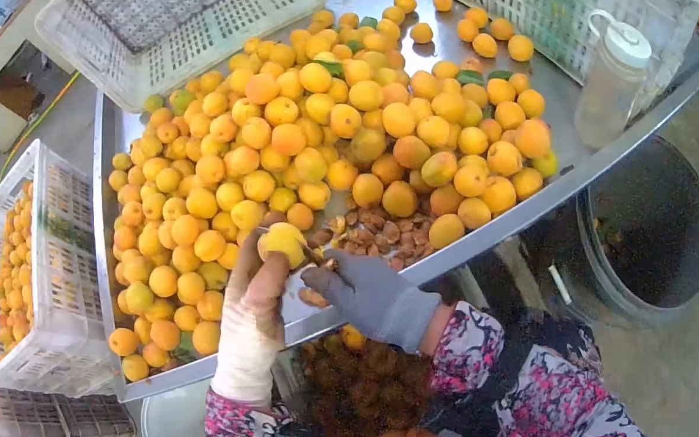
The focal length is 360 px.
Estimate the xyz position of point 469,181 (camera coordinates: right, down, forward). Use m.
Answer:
(0.142, -0.042, 0.406)

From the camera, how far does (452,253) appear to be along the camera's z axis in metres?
0.391

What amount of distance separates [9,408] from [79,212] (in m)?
0.517

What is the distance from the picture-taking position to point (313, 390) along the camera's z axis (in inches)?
21.87

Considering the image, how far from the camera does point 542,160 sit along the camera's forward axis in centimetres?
41.3

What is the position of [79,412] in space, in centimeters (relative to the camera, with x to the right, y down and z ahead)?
(-68.4, 53.0, 64.5)

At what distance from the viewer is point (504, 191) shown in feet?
1.361

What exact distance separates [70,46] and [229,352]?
25.61 inches

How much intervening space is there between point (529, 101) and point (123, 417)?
1227 millimetres

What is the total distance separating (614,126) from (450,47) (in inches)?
13.29

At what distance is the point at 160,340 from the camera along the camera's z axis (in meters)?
0.438

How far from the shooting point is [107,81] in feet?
1.989

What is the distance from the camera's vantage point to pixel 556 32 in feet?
1.487

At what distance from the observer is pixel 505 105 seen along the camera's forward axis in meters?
0.454

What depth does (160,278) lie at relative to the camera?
450 millimetres

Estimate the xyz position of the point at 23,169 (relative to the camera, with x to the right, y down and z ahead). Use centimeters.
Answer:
(-77.6, -12.3, 59.7)

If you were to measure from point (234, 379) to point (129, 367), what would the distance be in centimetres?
24.5
